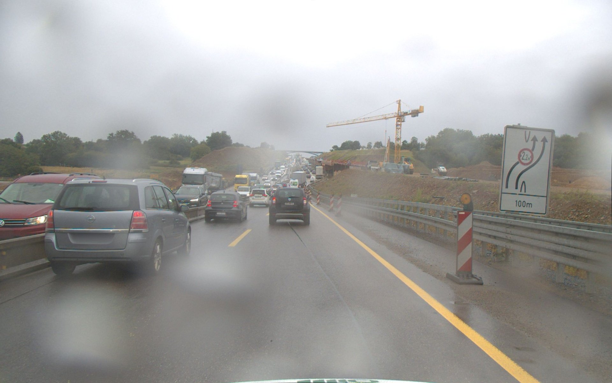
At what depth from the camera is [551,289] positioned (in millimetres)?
8553

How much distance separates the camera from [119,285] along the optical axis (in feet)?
25.2

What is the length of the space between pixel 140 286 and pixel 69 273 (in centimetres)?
102

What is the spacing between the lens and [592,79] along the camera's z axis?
39.4 ft

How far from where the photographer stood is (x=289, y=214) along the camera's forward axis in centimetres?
2169

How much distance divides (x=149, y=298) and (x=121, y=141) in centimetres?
228

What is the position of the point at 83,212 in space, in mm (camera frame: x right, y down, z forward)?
(-3386, 338, 7662)

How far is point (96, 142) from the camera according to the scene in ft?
25.4

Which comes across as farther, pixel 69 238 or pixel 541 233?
pixel 541 233

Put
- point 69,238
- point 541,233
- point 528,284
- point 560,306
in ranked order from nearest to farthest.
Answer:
point 560,306 → point 69,238 → point 528,284 → point 541,233

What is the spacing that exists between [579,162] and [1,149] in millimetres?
13382

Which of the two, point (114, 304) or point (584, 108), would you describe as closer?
point (114, 304)

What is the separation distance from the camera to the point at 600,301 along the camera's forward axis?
776 cm

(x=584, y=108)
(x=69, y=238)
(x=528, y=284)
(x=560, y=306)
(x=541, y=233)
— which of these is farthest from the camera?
(x=584, y=108)

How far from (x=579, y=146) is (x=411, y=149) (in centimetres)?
535

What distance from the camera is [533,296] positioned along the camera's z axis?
8.29 m

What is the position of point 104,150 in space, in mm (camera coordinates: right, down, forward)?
(-3100, -536, 7728)

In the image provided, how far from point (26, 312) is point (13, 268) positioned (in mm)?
732

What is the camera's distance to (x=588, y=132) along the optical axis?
39.6ft

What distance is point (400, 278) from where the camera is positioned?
926 cm

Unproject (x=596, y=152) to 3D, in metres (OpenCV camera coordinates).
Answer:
(6.65, -0.81, 12.00)

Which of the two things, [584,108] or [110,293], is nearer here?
[110,293]

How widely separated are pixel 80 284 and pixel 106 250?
0.61 m
